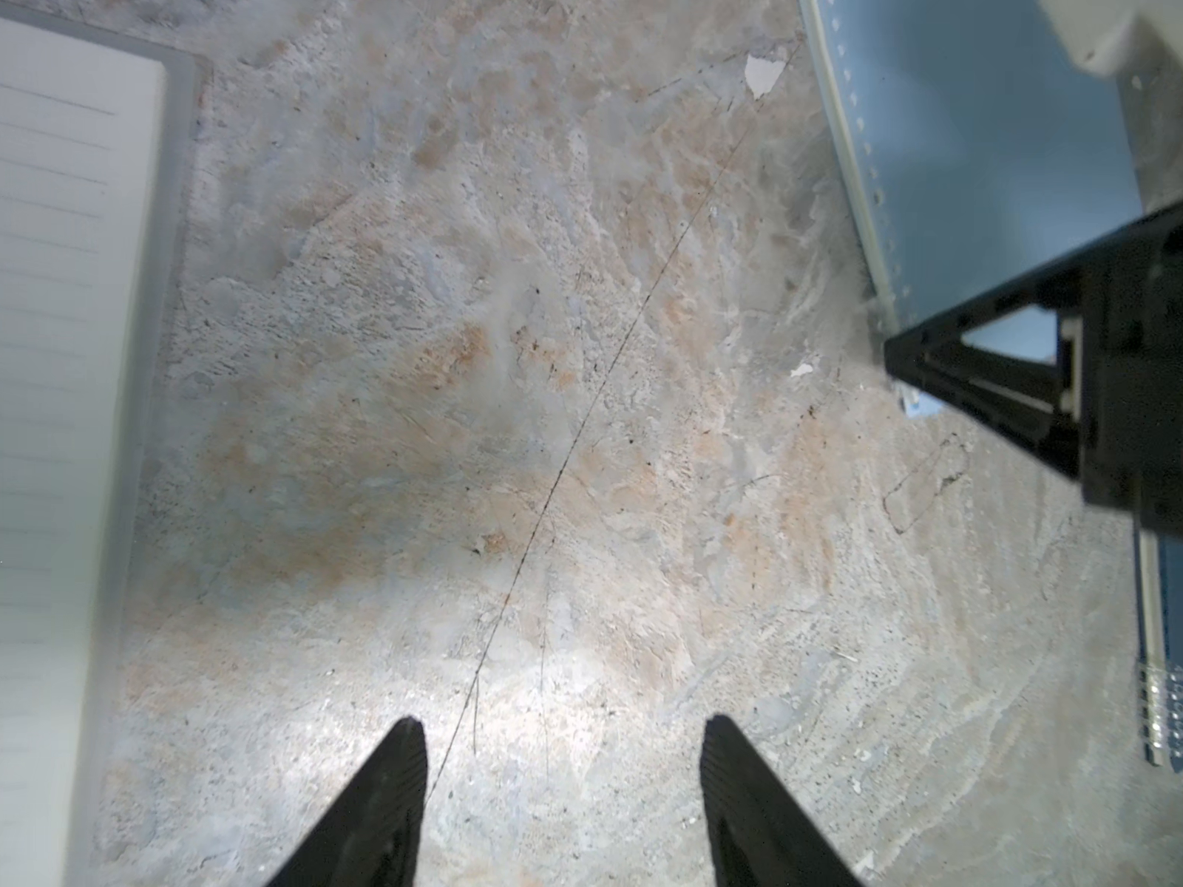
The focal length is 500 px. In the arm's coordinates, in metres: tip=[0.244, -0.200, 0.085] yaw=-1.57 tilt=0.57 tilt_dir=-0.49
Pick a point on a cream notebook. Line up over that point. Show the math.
Cream notebook: pixel (12, 118)
Where the gripper would land: (498, 616)
Error right in the picture ≈ -0.130 m
Error up in the picture ≈ 0.134 m
Picture right, in the arm's axes = (cos(yaw), sin(yaw)) = (cos(-1.57), sin(-1.57)) = (0.001, -1.000)
Picture up, in the arm's axes = (-sin(yaw), cos(yaw)) = (1.000, 0.001)
Move = error right × picture right + error up × picture up = -0.130 × (0.001, -1.000) + 0.134 × (1.000, 0.001) = (0.134, 0.130) m
Target = tip + move = (0.244, -0.200) + (0.134, 0.130) = (0.378, -0.070) m
Length of the move = √(0.134² + 0.130²) = 0.187 m
Lined up already (within 0.02 m)? 0.187 ≥ 0.02, so no
